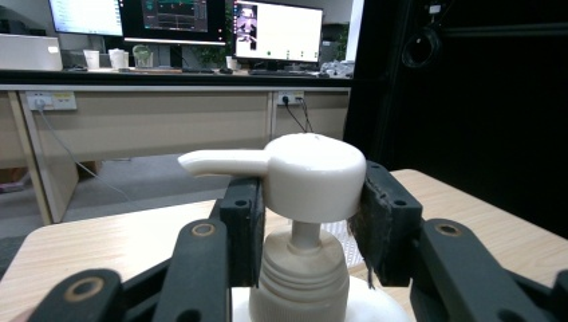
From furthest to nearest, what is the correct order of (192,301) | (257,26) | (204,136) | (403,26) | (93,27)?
(93,27), (257,26), (204,136), (403,26), (192,301)

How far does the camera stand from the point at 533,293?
0.061m

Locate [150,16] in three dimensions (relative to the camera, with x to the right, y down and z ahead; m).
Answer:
(-0.796, -0.869, 1.738)

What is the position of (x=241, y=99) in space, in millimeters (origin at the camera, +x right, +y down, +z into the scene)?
(-239, -356, 1698)

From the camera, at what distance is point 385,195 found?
84 millimetres

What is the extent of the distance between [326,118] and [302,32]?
628 mm

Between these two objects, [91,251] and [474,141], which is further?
[474,141]

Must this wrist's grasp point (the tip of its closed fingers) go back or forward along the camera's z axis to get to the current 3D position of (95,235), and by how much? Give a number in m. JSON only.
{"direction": "forward", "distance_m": 0.323}

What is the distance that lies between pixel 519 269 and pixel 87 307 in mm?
519

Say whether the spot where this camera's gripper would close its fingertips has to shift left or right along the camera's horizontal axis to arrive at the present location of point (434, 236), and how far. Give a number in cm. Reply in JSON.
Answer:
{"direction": "right", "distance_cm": 2.5}

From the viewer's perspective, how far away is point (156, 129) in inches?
62.86

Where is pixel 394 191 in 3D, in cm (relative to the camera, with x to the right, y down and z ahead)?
(3.3, 0.9, 8.5)

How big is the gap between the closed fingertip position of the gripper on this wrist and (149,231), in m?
0.417

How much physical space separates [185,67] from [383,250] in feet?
7.075

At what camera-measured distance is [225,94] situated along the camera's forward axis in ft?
5.433

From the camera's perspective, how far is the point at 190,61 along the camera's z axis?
204.8 centimetres

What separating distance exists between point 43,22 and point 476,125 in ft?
17.983

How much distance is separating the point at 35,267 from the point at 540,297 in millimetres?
496

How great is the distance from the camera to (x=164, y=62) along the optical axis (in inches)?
77.74

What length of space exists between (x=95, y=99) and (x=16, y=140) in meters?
0.405

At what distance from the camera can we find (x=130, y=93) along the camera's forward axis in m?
1.485

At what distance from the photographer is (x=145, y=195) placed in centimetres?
189.1

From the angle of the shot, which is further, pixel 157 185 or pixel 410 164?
pixel 157 185

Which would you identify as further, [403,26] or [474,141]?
[403,26]

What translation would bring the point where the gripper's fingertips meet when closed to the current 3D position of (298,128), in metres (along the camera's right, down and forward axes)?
(0.089, -0.218, 1.761)

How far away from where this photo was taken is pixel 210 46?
1956 mm

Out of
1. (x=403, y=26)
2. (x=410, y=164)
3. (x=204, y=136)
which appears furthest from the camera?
(x=204, y=136)
